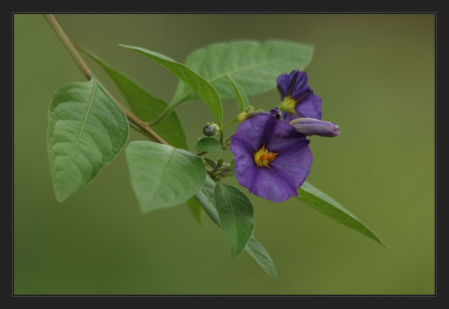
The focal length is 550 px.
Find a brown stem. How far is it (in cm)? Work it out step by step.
Location: (90, 76)
Edges: (45, 15), (164, 143)
Span in pixels = √((164 − 45)² + (143 − 15)²) = 175 px
Real span ≈ 6.0 cm
Depth = focal length × real span ÷ span in pixels = 550 × 6.0 ÷ 175 = 18.9 cm
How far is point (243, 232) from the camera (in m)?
0.150
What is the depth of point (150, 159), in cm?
14.7
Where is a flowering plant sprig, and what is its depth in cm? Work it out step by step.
Location: (167, 147)
Edges: (48, 120), (334, 136)
Span in pixels = √((334 − 48)² + (136 − 120)²) = 286 px
Real span ≈ 8.5 cm
Depth = focal length × real span ÷ span in pixels = 550 × 8.5 ÷ 286 = 16.3 cm
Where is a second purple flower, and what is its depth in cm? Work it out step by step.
Location: (298, 97)
Edges: (284, 74), (309, 117)
Span in pixels = √((309 − 284)² + (117 − 74)²) = 50 px
Real span ≈ 1.6 cm
Depth = focal length × real span ÷ span in pixels = 550 × 1.6 ÷ 50 = 17.6 cm
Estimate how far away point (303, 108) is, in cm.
18.2
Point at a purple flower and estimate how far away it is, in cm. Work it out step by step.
Location: (271, 157)
Edges: (246, 119), (294, 195)
Span in pixels = √((294 − 246)² + (195 − 119)²) = 90 px
Real span ≈ 2.6 cm
Depth = focal length × real span ÷ span in pixels = 550 × 2.6 ÷ 90 = 15.9 cm
